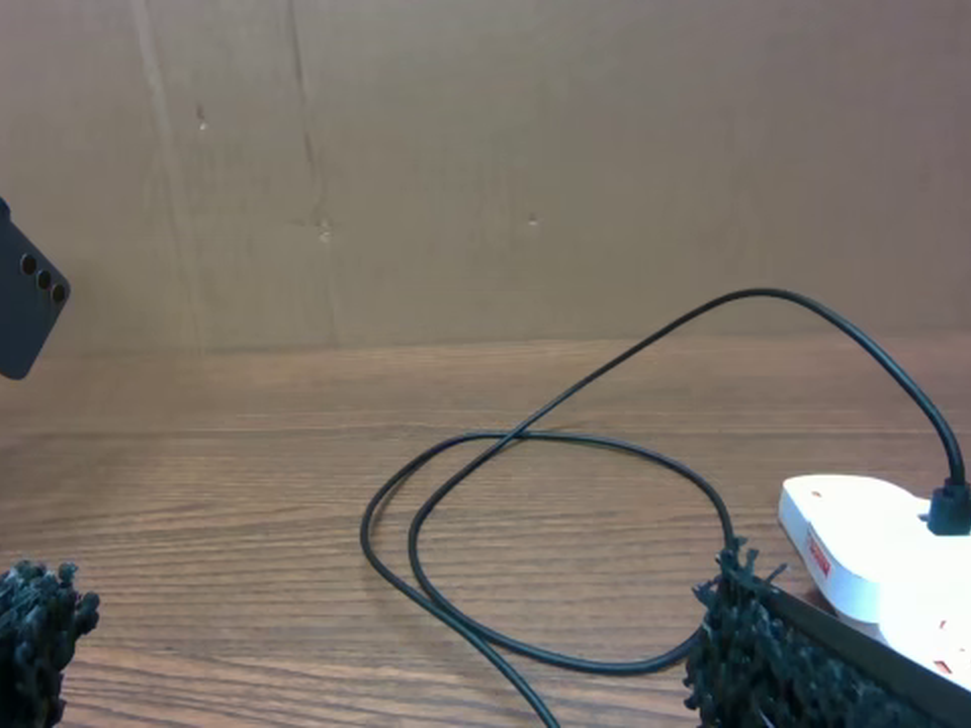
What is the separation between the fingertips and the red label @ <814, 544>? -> Approximately 28 centimeters
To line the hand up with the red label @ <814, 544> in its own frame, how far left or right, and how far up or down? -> Right by 19 centimeters, down by 13 centimeters
